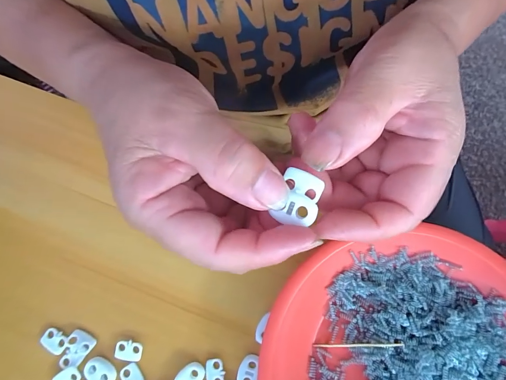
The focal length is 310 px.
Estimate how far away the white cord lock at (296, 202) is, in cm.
13.3
